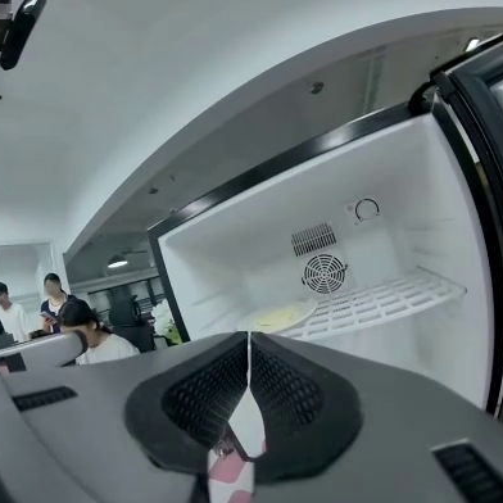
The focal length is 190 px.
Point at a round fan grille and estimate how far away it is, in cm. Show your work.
Pixel: (325, 272)
Opposite edges: (305, 264), (342, 283)
Span in the image = sqrt((342 - 305)^2 + (283 - 264)^2) = 42 px
Real span: about 8.3 cm
Distance from the camera = focal length * real span / span in the image = 190 * 8.3 / 42 = 37.5 cm
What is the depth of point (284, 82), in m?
1.05
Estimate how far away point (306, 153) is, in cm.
18.5
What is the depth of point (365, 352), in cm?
35.4
